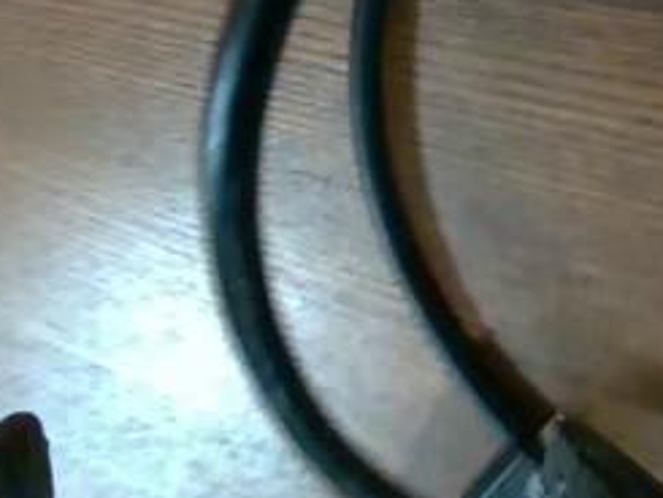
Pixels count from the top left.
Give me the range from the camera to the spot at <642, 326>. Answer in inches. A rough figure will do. 6
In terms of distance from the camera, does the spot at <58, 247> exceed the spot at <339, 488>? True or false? True
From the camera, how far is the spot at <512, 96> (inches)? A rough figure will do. 6
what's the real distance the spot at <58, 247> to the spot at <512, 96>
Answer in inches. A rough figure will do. 5
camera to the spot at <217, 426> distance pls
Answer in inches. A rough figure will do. 8
